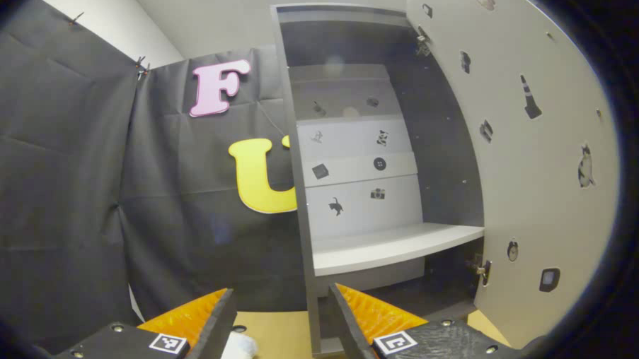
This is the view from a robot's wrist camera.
(1) Depth reading at the grey cabinet at pixel x=303, y=198?
Solution: ~343 mm.
(2) Does pixel x=262, y=34 appear closer to the camera than pixel x=363, y=59 in this picture? True or false?
Solution: False.
(3) What is the distance between the camera and pixel x=272, y=254?
Solution: ~791 mm.
